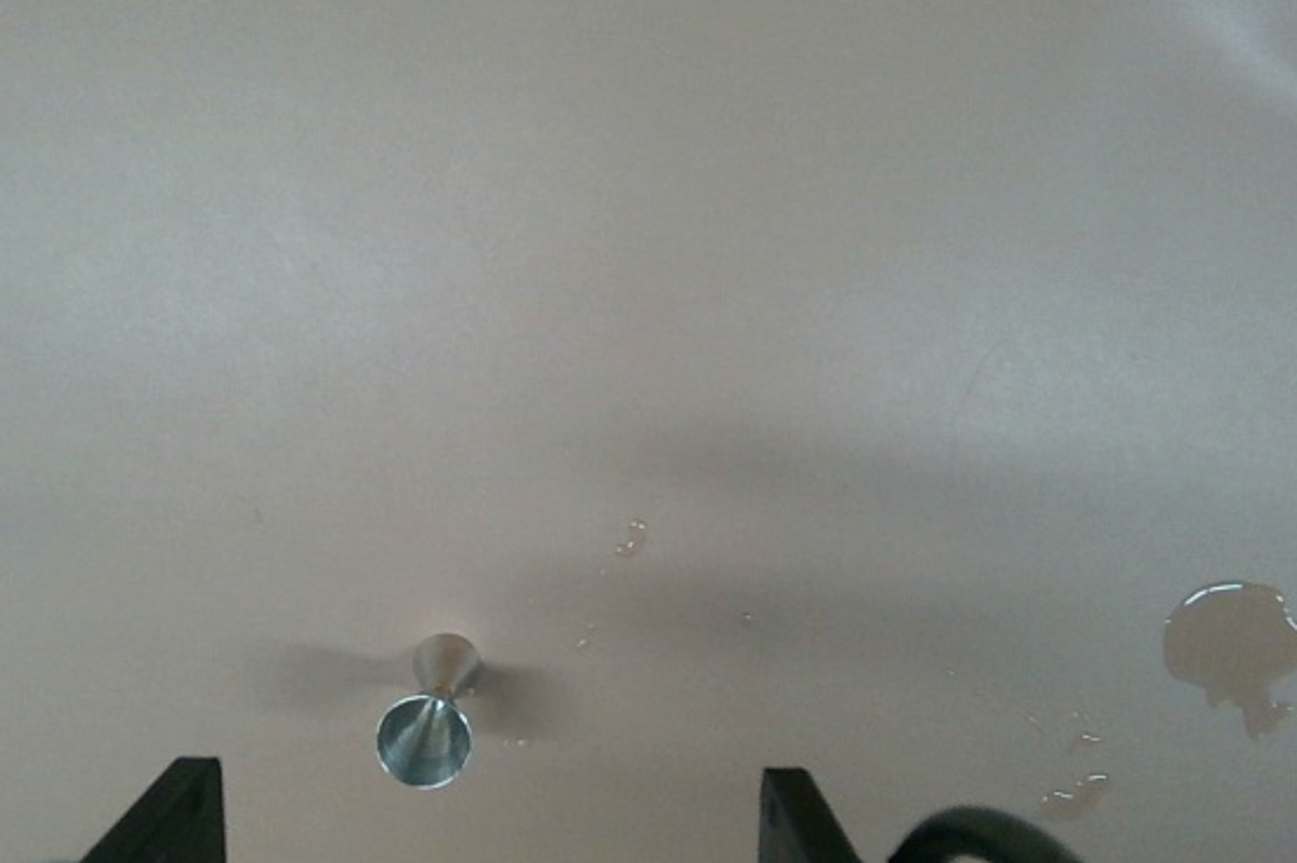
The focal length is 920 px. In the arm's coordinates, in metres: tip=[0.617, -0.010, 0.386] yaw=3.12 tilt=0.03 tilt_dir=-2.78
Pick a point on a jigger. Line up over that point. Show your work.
Jigger: at (425, 743)
Spot straight below the gripper: (518, 517)
Gap right in the picture ≈ -0.048 m
Gap up in the picture ≈ -0.101 m
Picture right, in the arm's axes = (cos(yaw), sin(yaw)) = (cos(3.12), sin(3.12)) = (-1.000, 0.022)
Picture up, in the arm's axes = (-sin(yaw), cos(yaw)) = (-0.022, -1.000)
Move = gap right · picture right + gap up · picture up = -0.048 · (-1.000, 0.022) + (-0.101) · (-0.022, -1.000) = (0.050, 0.100) m
New position = tip + move = (0.617, -0.010) + (0.050, 0.100) = (0.667, 0.090) m
Length of the move = √(0.050² + 0.100²) = 0.112 m
Lined up before the move (within 0.02 m)? 0.112 ≥ 0.02, so no
